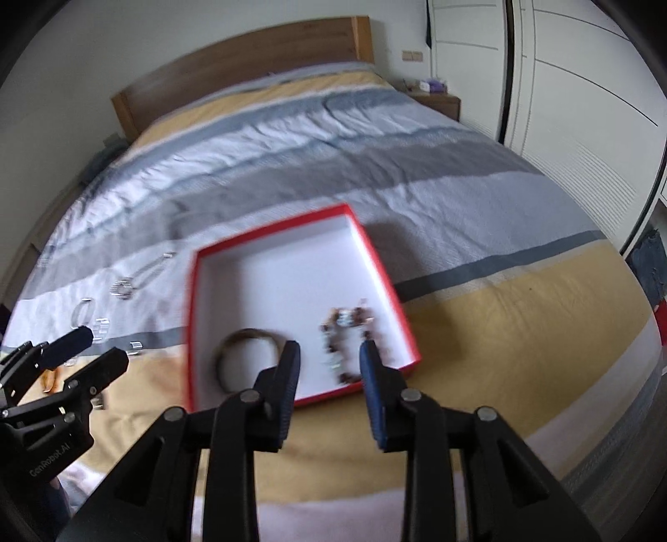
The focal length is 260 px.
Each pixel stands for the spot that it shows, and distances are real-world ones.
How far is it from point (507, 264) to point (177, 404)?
1.330ft

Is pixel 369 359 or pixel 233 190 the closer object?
pixel 369 359

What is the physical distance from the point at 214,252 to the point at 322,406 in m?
0.225

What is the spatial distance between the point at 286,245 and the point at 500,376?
0.287m

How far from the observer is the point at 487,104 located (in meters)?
1.016

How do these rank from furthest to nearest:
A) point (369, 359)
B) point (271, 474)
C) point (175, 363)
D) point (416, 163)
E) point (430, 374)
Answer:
1. point (416, 163)
2. point (175, 363)
3. point (430, 374)
4. point (271, 474)
5. point (369, 359)

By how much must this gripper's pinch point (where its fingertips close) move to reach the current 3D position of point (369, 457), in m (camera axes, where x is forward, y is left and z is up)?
(0.040, -0.030, -0.105)

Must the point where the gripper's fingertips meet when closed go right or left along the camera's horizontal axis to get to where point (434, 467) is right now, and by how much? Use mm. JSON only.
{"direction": "right", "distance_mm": 24}

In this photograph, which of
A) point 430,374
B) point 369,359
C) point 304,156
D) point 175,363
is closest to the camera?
point 369,359

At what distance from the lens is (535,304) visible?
0.727 feet

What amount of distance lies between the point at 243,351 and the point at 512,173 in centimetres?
55.7

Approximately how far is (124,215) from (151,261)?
0.339 metres

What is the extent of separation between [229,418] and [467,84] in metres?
1.865

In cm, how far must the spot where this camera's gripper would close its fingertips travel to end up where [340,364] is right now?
10.6

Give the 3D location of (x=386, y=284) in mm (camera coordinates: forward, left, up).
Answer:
(230, -52, -3)

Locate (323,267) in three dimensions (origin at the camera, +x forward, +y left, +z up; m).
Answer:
(0.298, 0.008, 0.016)

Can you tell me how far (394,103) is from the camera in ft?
2.558

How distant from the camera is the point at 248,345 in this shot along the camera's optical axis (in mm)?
249

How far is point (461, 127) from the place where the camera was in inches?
21.72

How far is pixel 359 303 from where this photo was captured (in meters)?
0.262

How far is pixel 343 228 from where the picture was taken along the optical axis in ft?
1.060

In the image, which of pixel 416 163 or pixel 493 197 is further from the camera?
pixel 416 163

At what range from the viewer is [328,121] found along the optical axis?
65.2cm

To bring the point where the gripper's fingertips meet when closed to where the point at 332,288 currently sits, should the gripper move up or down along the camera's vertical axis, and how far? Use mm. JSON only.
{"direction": "up", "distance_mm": 28}

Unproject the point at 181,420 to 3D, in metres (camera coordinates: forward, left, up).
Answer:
(0.062, 0.046, -0.044)

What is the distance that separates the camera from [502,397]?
175 mm

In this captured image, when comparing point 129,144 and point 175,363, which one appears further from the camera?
point 129,144
